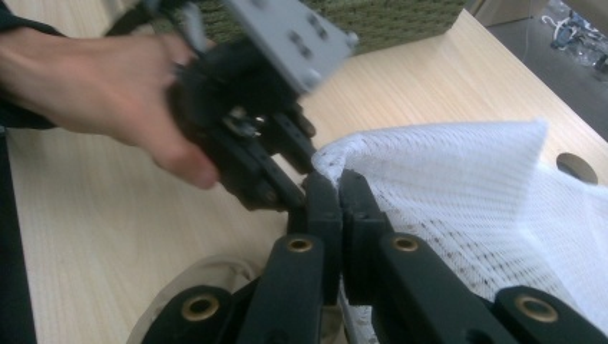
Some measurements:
**Question:** How far does the point at (258, 171) lie from the point of view of this shot, in m? Round it. Leave out the unit.
**Answer:** 0.17

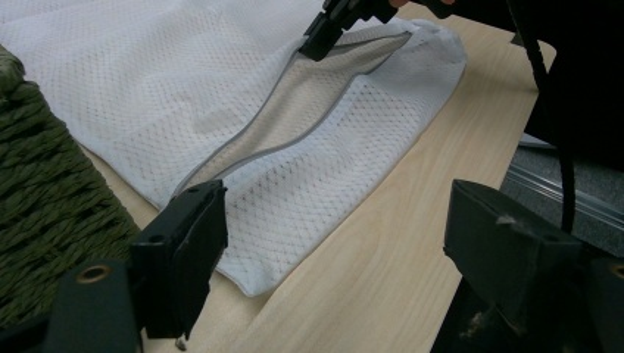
**Question:** How far does the bag @ (149, 81) lie from the point of view of this shot, in m? Round it. Leave out the unit.
**Answer:** 0.29

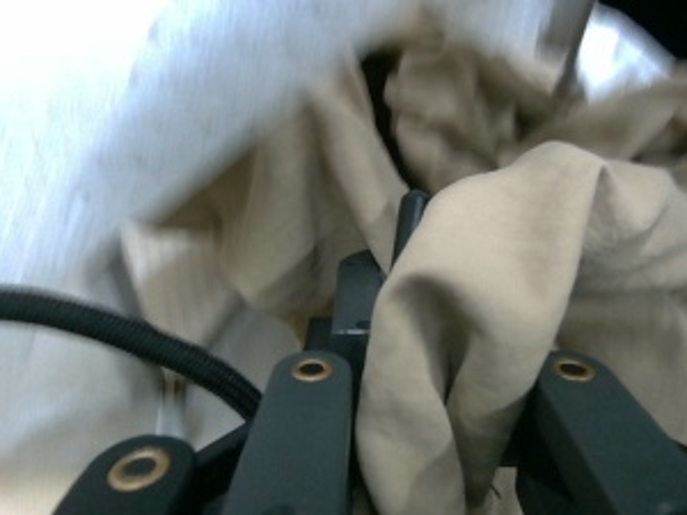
**Question:** How far does the fabric @ (482, 326) lie from the point of view of this shot, in m? Round it. Leave out the unit.
**Answer:** 0.07

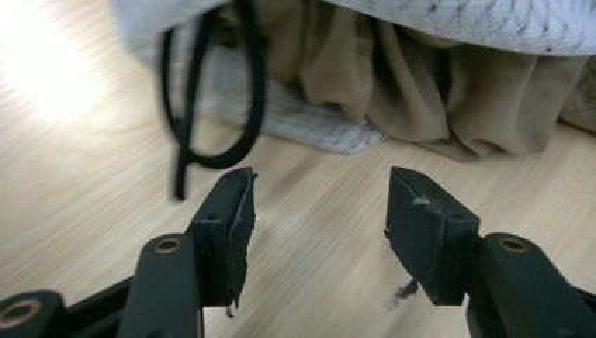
**Question:** How far does the tan cloth @ (435, 90) lie from the point of view of this shot, in m? Round it. Leave out the unit.
**Answer:** 0.14

